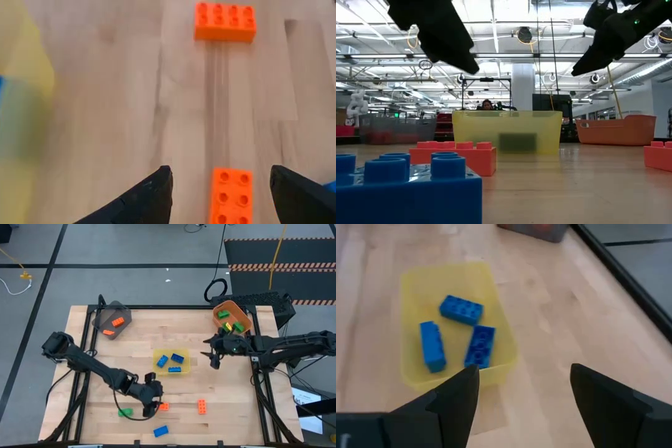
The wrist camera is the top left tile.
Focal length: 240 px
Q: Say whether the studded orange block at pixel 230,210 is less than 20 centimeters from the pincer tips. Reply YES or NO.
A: YES
